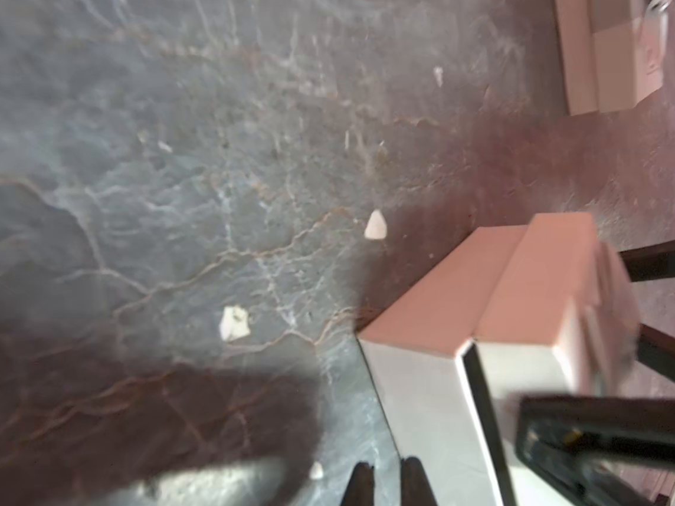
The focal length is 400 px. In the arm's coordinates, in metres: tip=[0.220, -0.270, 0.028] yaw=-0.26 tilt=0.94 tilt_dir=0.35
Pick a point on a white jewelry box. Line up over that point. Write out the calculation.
White jewelry box: pixel (440, 369)
Going straight down, the gripper lands at: (338, 455)
Error right in the image: about 0.007 m
Error up in the image: about 0.025 m
Image right, in the arm's axes = (cos(yaw), sin(yaw)) = (cos(-0.26), sin(-0.26)) = (0.966, -0.257)
Image up, in the arm's axes = (-sin(yaw), cos(yaw)) = (0.257, 0.966)
Move = error right * image right + error up * image up = 0.007 * (0.966, -0.257) + 0.025 * (0.257, 0.966) = (0.013, 0.022) m
Goal = tip + move = (0.220, -0.270) + (0.013, 0.022) = (0.233, -0.248) m
Length of the move = sqrt(0.013^2 + 0.022^2) = 0.026 m
Lined up to begin with (within 0.02 m)? 0.026 >= 0.02, so no
